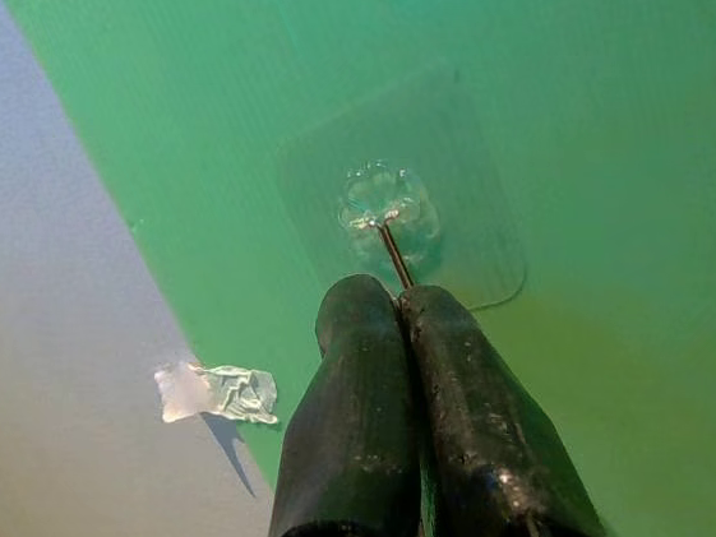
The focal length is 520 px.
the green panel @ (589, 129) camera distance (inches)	4.2
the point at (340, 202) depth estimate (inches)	5.5
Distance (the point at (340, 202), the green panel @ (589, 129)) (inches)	2.5
